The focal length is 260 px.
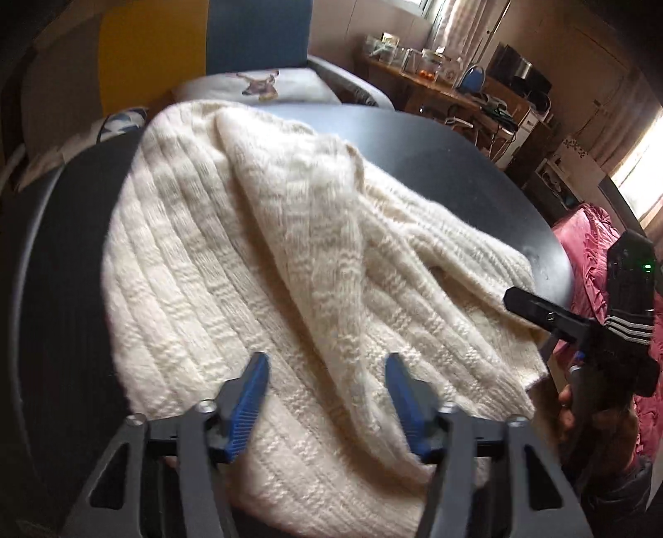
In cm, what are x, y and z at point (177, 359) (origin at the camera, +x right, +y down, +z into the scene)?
(-6.8, 3.2, 10.0)

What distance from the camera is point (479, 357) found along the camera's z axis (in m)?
0.158

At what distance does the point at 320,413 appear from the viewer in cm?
12.2

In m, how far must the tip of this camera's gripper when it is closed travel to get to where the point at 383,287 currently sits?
0.066

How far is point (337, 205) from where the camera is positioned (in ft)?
0.465

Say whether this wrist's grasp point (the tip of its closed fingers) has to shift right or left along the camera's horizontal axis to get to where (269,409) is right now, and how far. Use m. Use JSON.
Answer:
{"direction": "left", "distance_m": 0.027}

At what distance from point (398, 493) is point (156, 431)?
0.122 m

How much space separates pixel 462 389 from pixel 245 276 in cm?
16.3

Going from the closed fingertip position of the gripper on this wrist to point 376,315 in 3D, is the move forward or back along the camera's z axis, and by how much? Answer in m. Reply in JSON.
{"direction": "forward", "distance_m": 0.034}

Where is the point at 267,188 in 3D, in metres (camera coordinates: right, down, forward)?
(-0.039, -0.070, 0.161)

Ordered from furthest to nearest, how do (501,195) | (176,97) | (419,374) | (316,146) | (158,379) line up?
(176,97), (501,195), (316,146), (419,374), (158,379)

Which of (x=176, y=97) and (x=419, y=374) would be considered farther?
(x=176, y=97)

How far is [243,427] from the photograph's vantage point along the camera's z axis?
76 millimetres

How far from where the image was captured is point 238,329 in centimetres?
13.1

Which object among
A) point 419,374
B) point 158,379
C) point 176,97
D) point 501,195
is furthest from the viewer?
point 176,97

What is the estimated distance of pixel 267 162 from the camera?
0.173m

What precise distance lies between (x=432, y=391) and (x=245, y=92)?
816 millimetres

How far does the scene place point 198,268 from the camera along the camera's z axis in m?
0.145

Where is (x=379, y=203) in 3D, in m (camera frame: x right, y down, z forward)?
(0.051, -0.082, 0.228)

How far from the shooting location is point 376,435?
10.9 cm

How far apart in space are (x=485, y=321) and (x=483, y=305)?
0.016 m

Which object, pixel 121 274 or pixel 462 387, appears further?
pixel 462 387

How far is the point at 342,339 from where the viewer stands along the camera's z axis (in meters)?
0.118

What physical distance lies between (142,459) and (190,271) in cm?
11.4

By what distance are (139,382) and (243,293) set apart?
0.265ft

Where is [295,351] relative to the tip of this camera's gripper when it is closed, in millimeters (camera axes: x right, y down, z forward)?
(-17, -1, 8)

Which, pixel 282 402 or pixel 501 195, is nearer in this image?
pixel 282 402
